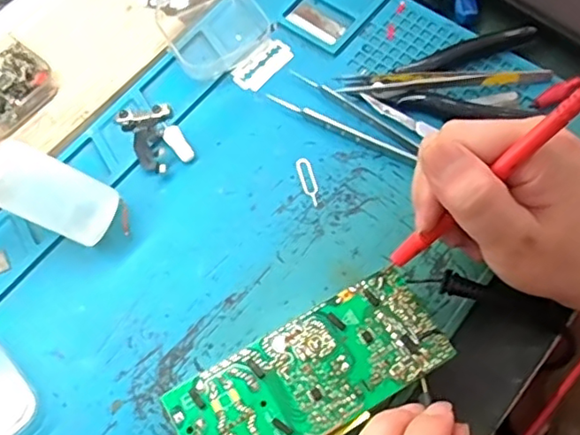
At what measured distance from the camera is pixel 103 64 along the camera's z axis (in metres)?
0.41

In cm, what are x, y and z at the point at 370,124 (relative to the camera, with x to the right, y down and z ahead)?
(4.9, -5.6, 36.7)

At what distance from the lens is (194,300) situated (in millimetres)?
330

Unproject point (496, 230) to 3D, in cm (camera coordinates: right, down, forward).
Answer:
(8.6, 0.6, 24.9)

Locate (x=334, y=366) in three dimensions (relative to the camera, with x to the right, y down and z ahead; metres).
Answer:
(0.022, 0.073, 0.287)

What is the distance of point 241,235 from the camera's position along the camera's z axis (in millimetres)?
346

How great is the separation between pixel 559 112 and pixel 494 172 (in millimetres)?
34

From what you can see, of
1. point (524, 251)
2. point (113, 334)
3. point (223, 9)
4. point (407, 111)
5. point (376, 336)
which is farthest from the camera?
point (223, 9)

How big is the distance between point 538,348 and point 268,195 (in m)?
0.17

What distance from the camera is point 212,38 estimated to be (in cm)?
40.4

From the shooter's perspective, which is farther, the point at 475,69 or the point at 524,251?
the point at 475,69

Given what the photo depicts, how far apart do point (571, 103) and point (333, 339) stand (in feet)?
0.49

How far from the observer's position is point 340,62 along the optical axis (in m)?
0.40

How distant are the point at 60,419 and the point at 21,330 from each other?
55 mm

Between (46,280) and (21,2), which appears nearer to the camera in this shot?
(46,280)

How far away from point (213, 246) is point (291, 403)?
0.11 meters

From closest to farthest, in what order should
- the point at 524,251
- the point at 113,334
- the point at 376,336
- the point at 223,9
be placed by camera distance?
the point at 524,251
the point at 376,336
the point at 113,334
the point at 223,9

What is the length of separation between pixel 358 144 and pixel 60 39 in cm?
21.8

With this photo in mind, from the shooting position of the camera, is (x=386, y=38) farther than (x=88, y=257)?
Yes

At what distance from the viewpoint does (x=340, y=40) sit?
15.89 inches

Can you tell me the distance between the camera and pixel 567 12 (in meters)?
0.48

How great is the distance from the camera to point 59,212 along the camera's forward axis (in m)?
0.33

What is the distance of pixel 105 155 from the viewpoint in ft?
1.22
